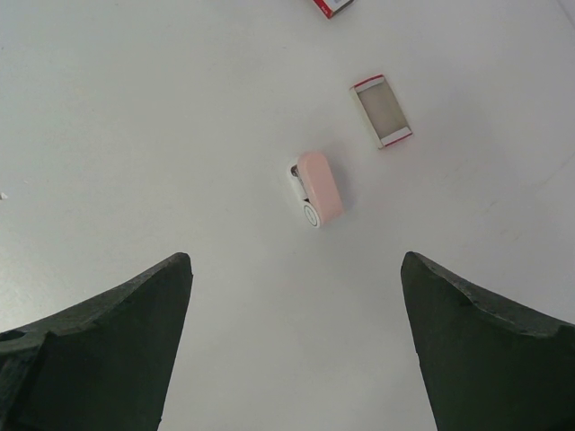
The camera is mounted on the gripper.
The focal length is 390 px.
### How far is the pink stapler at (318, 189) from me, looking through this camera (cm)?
32.3 centimetres

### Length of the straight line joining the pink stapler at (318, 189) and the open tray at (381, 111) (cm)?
12.4 centimetres

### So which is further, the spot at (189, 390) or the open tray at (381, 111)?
the open tray at (381, 111)

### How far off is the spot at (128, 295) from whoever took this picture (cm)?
9.9 centimetres

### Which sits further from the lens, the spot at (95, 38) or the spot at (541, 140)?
the spot at (541, 140)

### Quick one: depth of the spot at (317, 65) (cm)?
37.5 centimetres

